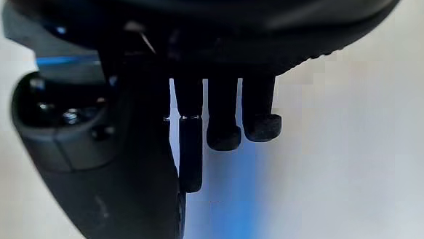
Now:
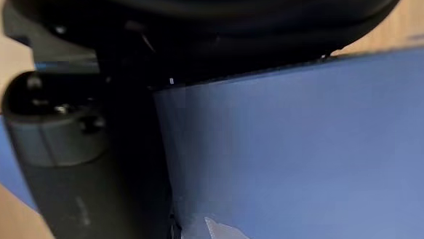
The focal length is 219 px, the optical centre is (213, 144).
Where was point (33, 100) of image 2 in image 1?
on the gripper
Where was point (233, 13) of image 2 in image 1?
on the gripper
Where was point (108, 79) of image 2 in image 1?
on the gripper
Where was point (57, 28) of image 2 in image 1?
on the gripper
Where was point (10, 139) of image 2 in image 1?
on the gripper
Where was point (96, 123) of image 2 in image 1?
on the gripper
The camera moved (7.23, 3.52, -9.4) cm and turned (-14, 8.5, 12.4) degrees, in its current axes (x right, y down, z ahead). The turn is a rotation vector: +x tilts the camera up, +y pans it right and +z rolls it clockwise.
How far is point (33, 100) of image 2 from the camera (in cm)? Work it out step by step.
In image 1: it moves with the camera, so can't triangulate
Depth ~ 4.8 cm
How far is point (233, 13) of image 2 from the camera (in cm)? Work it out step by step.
In image 1: it moves with the camera, so can't triangulate
Depth ~ 4.5 cm
